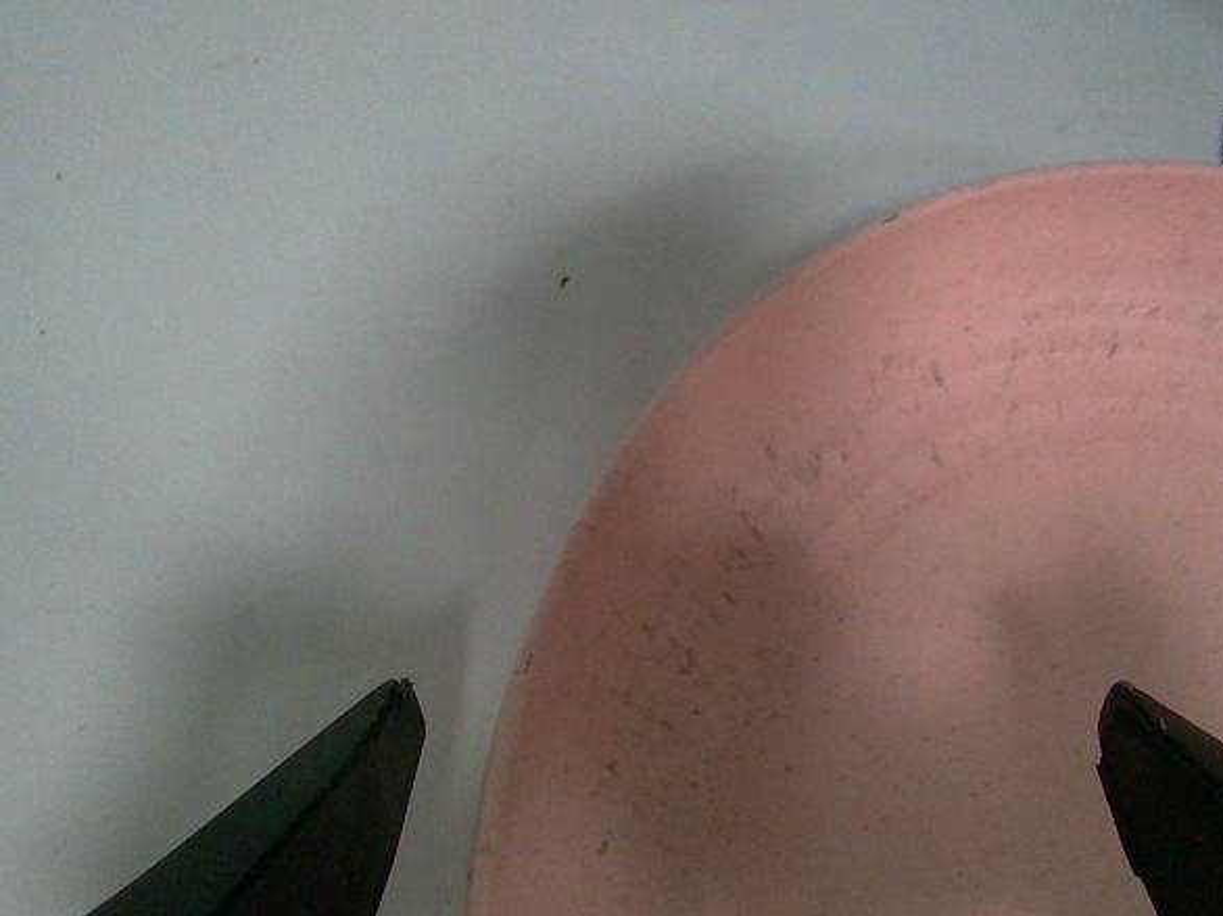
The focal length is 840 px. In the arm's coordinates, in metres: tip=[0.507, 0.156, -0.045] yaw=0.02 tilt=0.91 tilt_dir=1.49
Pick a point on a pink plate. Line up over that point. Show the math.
Pink plate: pixel (998, 468)
Going straight down, the gripper lands at: (701, 716)
Offset right in the picture ~ 0.052 m
Offset up in the picture ~ 0.044 m
Picture right, in the arm's axes = (cos(yaw), sin(yaw)) = (cos(0.02), sin(0.02)) = (1.000, 0.020)
Picture up, in the arm's axes = (-sin(yaw), cos(yaw)) = (-0.020, 1.000)
Move = offset right * picture right + offset up * picture up = 0.052 * (1.000, 0.020) + 0.044 * (-0.020, 1.000) = (0.051, 0.045) m
New position = tip + move = (0.507, 0.156) + (0.051, 0.045) = (0.558, 0.201) m
Length of the move = sqrt(0.051**2 + 0.045**2) = 0.068 m
Already lined up (within 0.02 m)? 0.068 >= 0.02, so no
